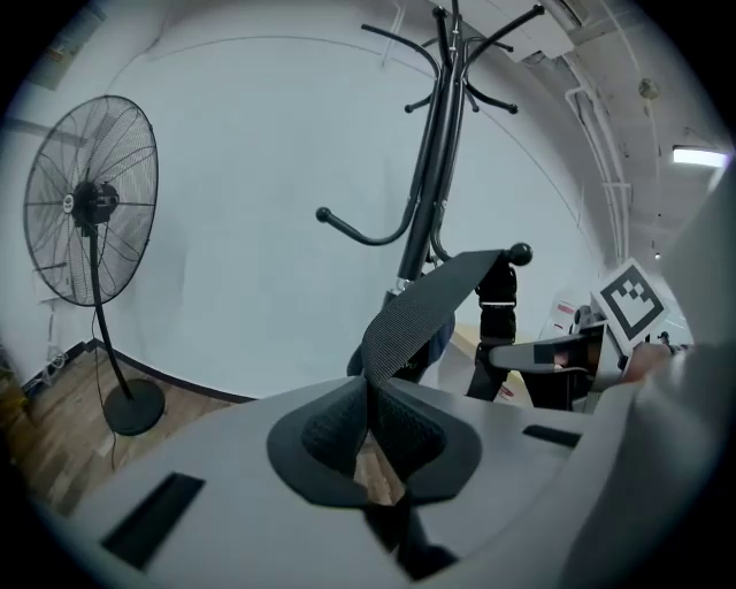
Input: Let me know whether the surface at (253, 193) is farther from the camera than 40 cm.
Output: yes
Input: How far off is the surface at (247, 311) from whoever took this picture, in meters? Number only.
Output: 0.71
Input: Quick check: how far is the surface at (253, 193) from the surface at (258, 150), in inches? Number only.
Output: 8
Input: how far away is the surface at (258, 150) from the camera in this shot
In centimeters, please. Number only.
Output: 55
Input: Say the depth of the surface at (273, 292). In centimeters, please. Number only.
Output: 72
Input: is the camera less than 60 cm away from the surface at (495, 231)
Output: no
